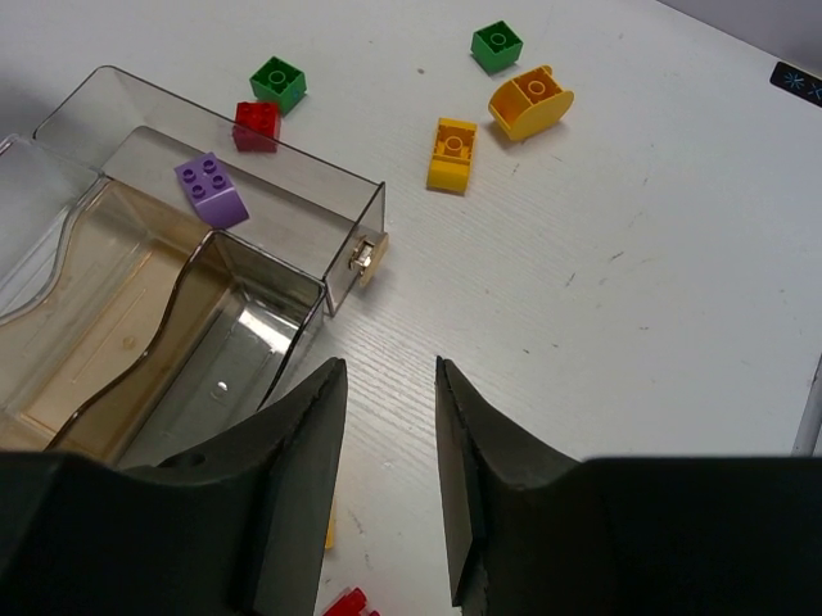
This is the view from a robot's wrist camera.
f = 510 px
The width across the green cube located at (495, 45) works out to 4.0 centimetres.
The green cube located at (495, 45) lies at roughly 43.6 centimetres from the camera.
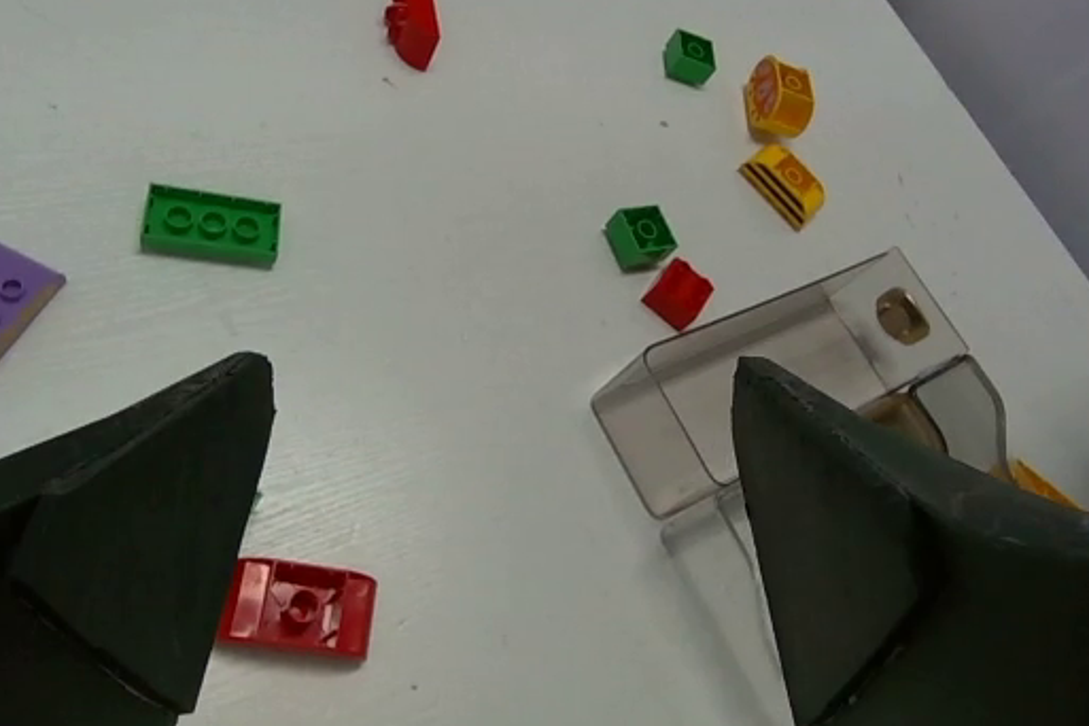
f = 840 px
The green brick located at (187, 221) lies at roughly 41.1 centimetres from the camera.
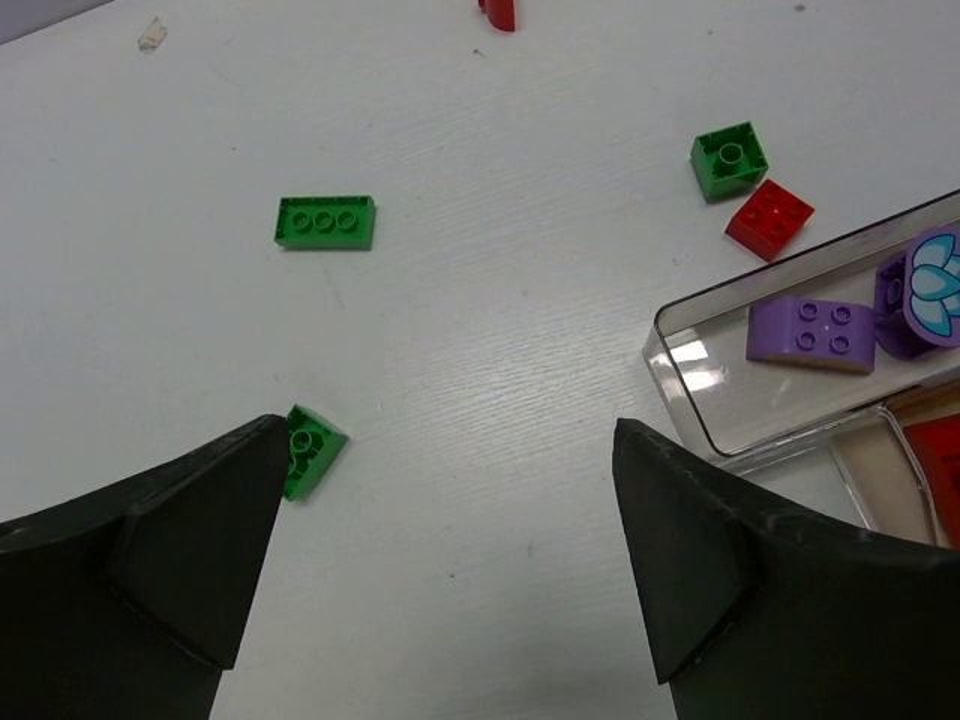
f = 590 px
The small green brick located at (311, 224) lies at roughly 39.0 centimetres from the camera.
